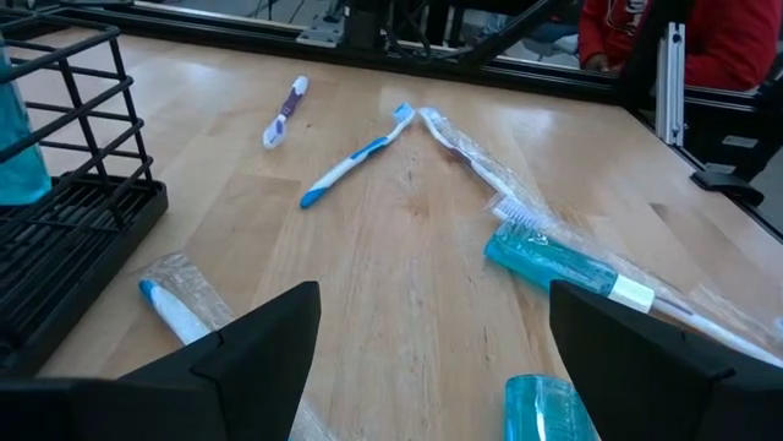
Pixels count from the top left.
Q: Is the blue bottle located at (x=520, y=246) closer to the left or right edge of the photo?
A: Right
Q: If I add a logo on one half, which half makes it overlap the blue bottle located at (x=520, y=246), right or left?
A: Right
